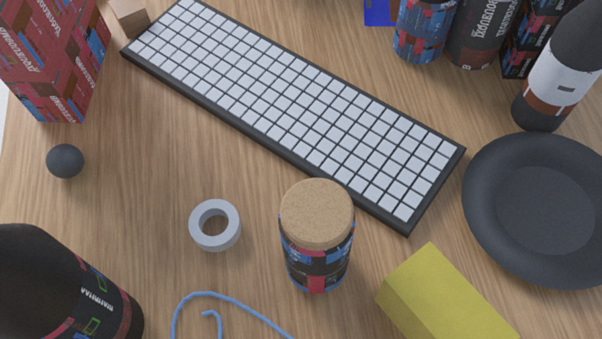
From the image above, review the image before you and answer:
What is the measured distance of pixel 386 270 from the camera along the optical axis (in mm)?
519

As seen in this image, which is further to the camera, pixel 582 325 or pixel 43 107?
pixel 43 107

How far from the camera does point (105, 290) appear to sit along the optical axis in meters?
0.411

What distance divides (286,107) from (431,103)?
7.03 inches

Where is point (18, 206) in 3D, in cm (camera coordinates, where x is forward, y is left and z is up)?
(56.4, 31.8, -4.2)

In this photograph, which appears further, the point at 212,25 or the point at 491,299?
the point at 212,25

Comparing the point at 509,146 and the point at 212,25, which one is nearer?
the point at 509,146

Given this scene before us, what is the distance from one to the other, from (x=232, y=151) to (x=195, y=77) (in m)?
0.109

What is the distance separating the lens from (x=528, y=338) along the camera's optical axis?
48.3 cm

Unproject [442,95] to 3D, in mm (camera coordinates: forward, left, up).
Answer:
(620, -175, 92)

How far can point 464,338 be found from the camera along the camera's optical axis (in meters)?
0.410

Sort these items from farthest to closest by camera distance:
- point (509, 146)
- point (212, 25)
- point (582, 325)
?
point (212, 25) → point (509, 146) → point (582, 325)

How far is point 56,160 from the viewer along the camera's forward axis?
548 mm

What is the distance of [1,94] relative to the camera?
1526 millimetres

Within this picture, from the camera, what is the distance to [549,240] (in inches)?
20.66

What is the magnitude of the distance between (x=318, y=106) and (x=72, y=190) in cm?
29.9

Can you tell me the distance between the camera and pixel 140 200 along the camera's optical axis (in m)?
0.564

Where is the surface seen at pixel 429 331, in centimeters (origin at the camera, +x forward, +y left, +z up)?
(41.3, -10.6, -13.3)

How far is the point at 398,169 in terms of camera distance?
0.554 m

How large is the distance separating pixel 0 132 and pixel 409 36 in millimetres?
1324

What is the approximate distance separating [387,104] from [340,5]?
0.607ft

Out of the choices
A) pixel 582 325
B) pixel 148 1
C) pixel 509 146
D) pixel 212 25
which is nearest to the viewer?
pixel 582 325

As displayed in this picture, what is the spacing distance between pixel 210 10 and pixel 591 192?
0.516 m
